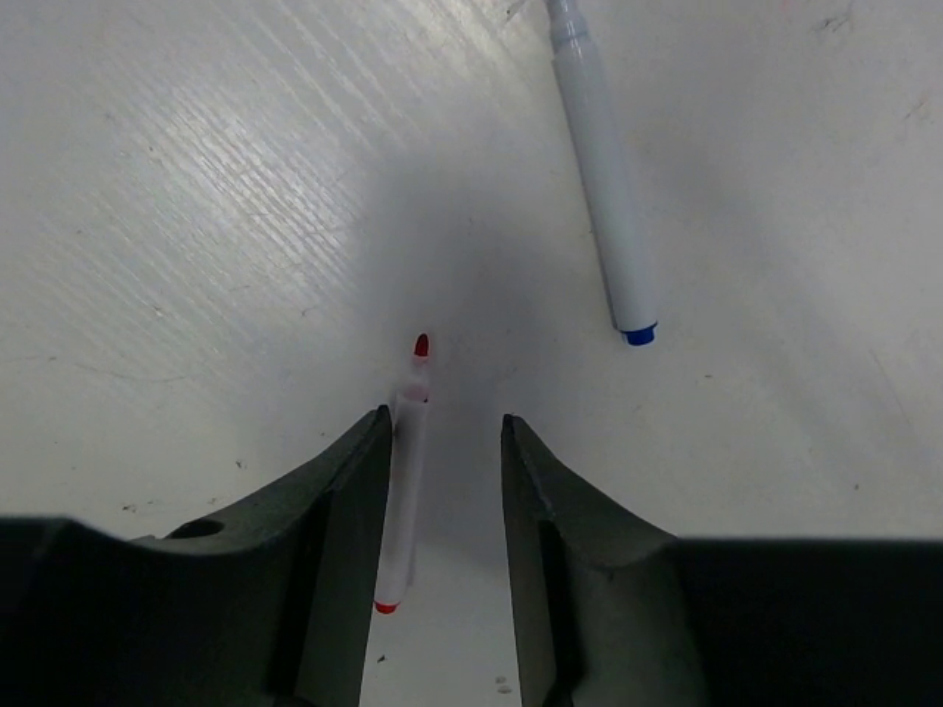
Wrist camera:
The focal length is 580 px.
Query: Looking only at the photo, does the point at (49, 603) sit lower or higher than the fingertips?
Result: Lower
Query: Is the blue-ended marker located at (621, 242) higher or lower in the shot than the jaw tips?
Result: Higher
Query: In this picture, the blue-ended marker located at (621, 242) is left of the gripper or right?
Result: Right
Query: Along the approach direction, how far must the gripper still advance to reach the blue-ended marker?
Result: 32 millimeters
